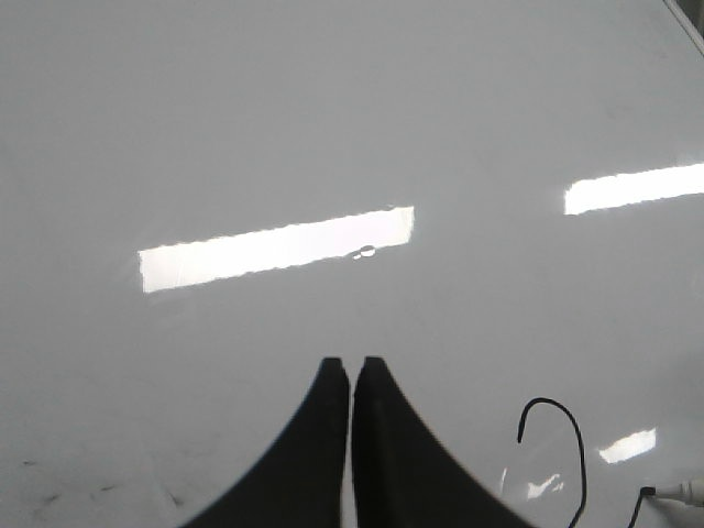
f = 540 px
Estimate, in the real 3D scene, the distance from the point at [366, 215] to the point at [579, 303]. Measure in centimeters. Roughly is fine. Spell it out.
sixteen centimetres
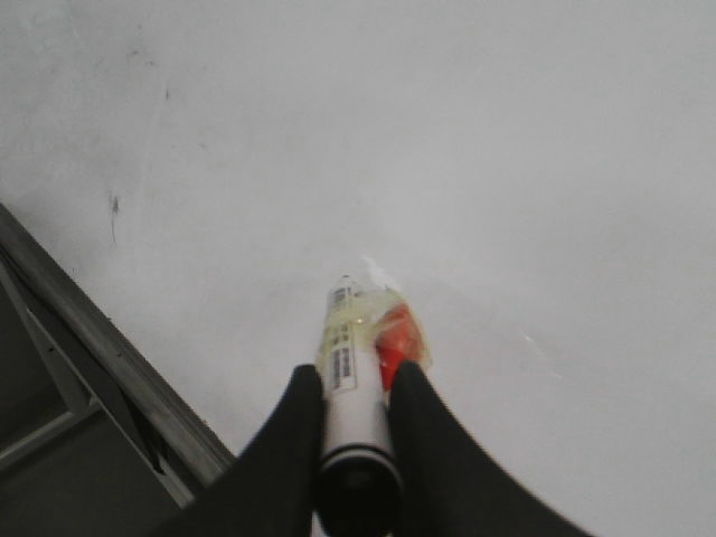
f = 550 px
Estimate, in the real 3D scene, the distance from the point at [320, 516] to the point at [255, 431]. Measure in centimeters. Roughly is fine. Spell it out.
eighteen centimetres
